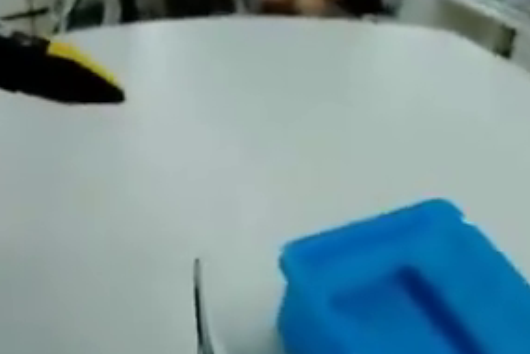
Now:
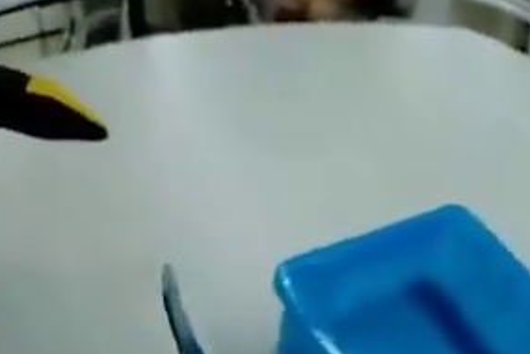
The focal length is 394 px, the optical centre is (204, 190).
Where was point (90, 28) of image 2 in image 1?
[73, 11]
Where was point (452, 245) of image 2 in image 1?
[438, 236]
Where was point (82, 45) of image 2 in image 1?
[65, 28]
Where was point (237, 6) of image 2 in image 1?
out of view
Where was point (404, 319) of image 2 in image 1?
[392, 303]
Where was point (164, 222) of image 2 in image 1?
[165, 203]
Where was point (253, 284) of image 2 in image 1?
[253, 265]
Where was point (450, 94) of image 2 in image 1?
[436, 95]
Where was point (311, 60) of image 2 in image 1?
[302, 54]
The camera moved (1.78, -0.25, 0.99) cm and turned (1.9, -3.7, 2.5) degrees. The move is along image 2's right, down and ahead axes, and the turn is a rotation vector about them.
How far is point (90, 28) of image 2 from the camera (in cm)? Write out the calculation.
In image 1: (73, 11)
Lens distortion: too large to triangulate
Estimated depth ≈ 186.4 cm
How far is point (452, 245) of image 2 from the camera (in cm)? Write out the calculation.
In image 1: (438, 236)
Lens distortion: too large to triangulate
Estimated depth ≈ 18.5 cm
